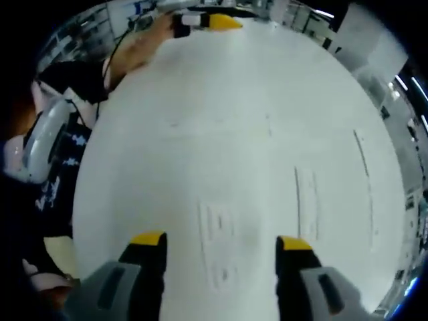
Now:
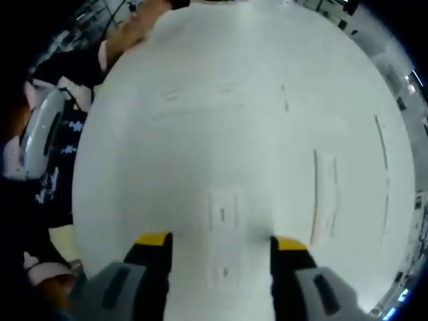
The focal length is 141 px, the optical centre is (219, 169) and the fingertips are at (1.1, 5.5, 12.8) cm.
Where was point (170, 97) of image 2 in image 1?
[170, 124]
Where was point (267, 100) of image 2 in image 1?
[253, 127]
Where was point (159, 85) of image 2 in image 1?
[160, 112]
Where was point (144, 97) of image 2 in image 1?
[146, 121]
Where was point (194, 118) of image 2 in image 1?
[191, 142]
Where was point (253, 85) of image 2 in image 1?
[241, 114]
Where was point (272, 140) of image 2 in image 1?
[258, 160]
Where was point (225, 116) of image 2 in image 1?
[218, 141]
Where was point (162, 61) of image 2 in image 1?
[162, 88]
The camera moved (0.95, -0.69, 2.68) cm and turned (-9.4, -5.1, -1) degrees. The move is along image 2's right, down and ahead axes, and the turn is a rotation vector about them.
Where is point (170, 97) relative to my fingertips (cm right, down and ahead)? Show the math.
In image 1: (170, 124)
Lens distortion: too large to triangulate
Depth ≈ 14.8 cm
Right of the camera ≈ -6.0 cm
Down from the camera ≈ -8.8 cm
From the fingertips = (right, down, depth) − fingertips = (-6.0, -8.8, 14.8) − (1.1, 5.5, 12.8) = (-7.1, -14.3, 2.0) cm
Would the fingertips close on that exact spot? no
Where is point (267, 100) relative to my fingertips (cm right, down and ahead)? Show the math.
In image 1: (253, 127)
Lens distortion: too large to triangulate
Depth ≈ 14.1 cm
Right of the camera ≈ 5.5 cm
Down from the camera ≈ -7.9 cm
From the fingertips = (right, down, depth) − fingertips = (5.5, -7.9, 14.1) − (1.1, 5.5, 12.8) = (4.4, -13.4, 1.3) cm
Would the fingertips close on that exact spot? no
